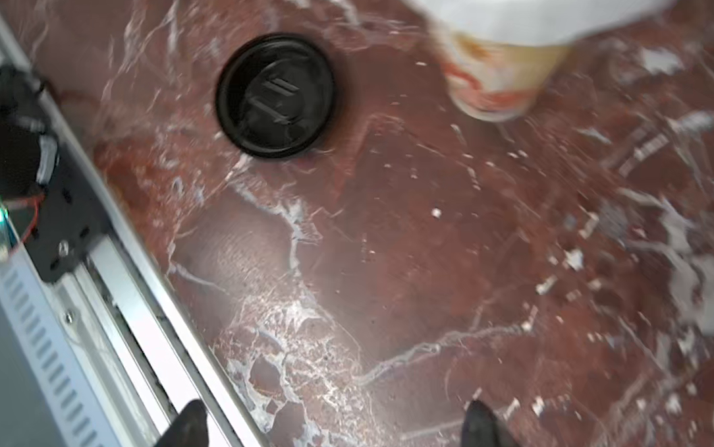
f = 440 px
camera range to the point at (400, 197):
301 millimeters
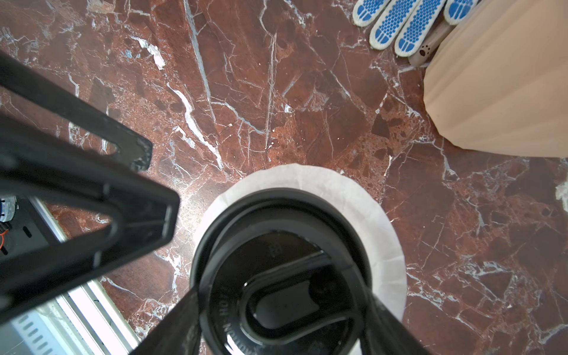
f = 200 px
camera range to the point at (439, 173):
273 millimeters
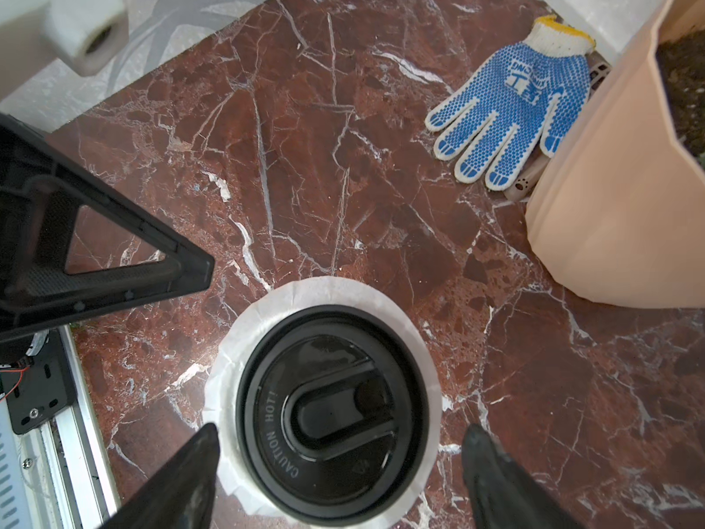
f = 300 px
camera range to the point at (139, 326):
334 millimeters
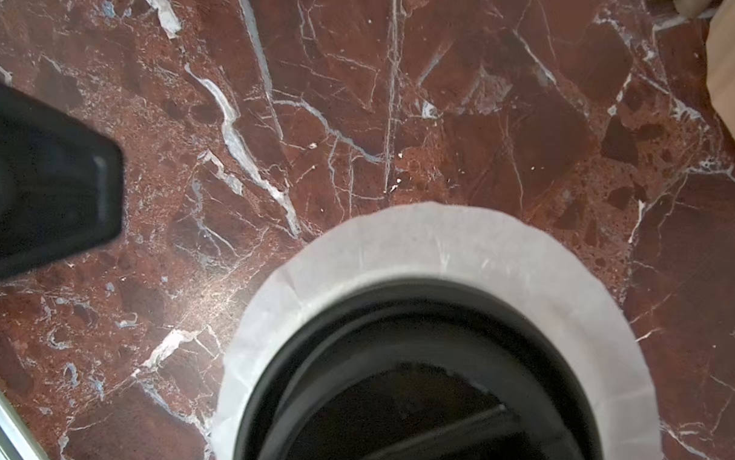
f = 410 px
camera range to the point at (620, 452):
92 millimeters
